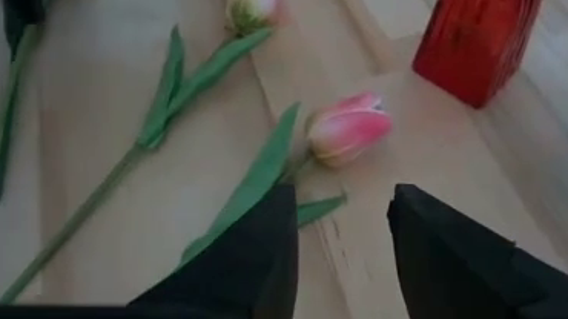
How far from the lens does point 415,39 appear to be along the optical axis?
1.082ft

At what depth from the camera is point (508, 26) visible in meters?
0.258

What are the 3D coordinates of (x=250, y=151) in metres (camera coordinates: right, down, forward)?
(-0.019, -0.005, 0.288)

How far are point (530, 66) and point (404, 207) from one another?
26.7 centimetres

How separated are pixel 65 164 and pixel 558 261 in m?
0.267

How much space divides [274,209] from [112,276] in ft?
0.618

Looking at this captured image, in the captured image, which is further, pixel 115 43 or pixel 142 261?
pixel 115 43

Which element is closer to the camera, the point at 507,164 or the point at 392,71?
the point at 507,164

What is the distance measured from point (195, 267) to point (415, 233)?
0.136 ft

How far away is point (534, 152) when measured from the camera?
0.279m

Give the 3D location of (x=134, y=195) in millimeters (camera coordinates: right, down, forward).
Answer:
(-81, 19, 275)

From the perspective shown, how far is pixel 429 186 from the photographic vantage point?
0.271 metres

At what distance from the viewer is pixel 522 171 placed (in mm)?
274

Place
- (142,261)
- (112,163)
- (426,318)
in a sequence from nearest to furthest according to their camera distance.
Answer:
(426,318), (142,261), (112,163)

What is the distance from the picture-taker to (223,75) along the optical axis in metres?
0.317

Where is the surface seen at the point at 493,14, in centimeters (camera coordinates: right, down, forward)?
(11.1, -7.7, 25.5)

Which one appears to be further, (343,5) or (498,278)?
(343,5)

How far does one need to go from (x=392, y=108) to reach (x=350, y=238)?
0.291 ft

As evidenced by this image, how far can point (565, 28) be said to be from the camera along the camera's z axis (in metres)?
0.332

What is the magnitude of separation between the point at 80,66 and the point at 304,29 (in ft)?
0.493

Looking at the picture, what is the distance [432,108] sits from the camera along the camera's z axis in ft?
0.980

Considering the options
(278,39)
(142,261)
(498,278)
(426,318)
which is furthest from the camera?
(278,39)

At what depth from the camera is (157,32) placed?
0.342 metres
